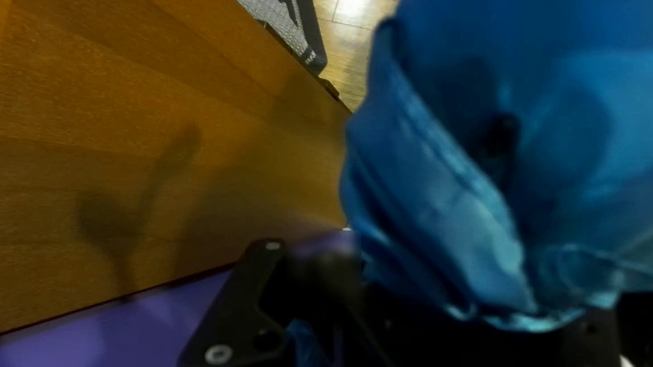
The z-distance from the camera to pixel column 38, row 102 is 0.33 meters.
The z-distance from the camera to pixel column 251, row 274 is 0.12 meters.
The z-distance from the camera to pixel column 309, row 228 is 1.18 meters.
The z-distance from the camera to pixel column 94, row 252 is 0.43 meters.
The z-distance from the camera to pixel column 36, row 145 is 0.33 meters.
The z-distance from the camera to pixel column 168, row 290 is 0.59 meters.
